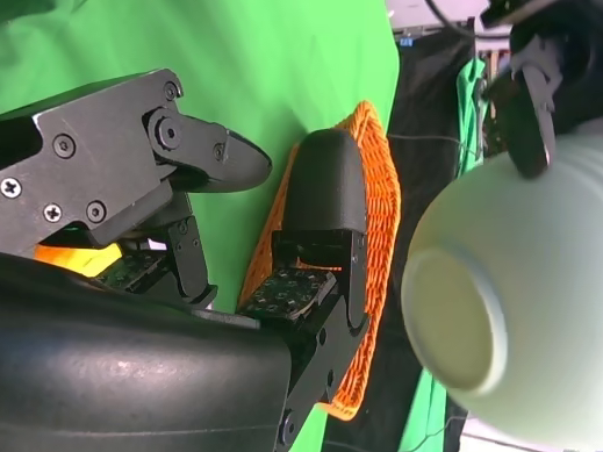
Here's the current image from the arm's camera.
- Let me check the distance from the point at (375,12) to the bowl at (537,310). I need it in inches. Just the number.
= 24.6
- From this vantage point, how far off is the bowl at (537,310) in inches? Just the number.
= 8.0
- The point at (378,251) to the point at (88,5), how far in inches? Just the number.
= 15.4
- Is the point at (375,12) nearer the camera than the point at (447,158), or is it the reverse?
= point at (375,12)
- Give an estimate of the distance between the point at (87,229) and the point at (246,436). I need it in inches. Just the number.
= 2.2
